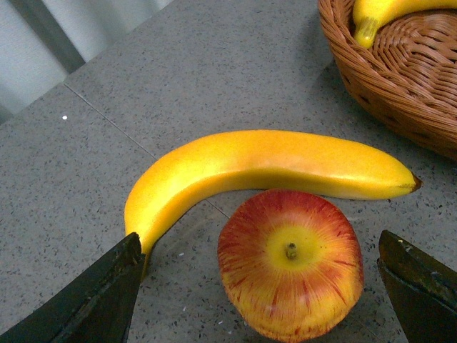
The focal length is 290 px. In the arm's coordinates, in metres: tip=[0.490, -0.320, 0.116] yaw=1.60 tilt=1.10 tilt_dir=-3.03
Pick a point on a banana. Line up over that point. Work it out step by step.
Banana: pixel (251, 158)
Going straight down, the gripper lands at: (257, 255)
Offset right in the image ≈ -0.002 m
Offset up in the image ≈ 0.070 m
Image right, in the arm's axes = (cos(yaw), sin(yaw)) = (cos(1.60), sin(1.60)) = (-0.029, 1.000)
Image up, in the arm's axes = (-sin(yaw), cos(yaw)) = (-1.000, -0.029)
Move = offset right × image right + offset up × image up = -0.002 × (-0.029, 1.000) + 0.070 × (-1.000, -0.029) = (-0.070, -0.004) m
Target = tip + move = (0.490, -0.320) + (-0.070, -0.004) = (0.420, -0.324) m
Distance to move = √((-0.070)² + (-0.004)²) = 0.070 m
Lined up before the move (within 0.02 m)? 0.070 ≥ 0.02, so no
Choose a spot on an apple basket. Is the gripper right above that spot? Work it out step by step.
Apple basket: pixel (375, 75)
Going straight down, the gripper lands at: (257, 255)
Offset right in the image ≈ 0.073 m
Offset up in the image ≈ 0.100 m
Image right, in the arm's axes = (cos(yaw), sin(yaw)) = (cos(1.60), sin(1.60)) = (-0.029, 1.000)
Image up, in the arm's axes = (-sin(yaw), cos(yaw)) = (-1.000, -0.029)
Move = offset right × image right + offset up × image up = 0.073 × (-0.029, 1.000) + 0.100 × (-1.000, -0.029) = (-0.102, 0.070) m
Target = tip + move = (0.490, -0.320) + (-0.102, 0.070) = (0.388, -0.250) m
Distance to move = √((-0.102)² + 0.070²) = 0.124 m
Lined up (within 0.02 m)? 0.124 ≥ 0.02, so no
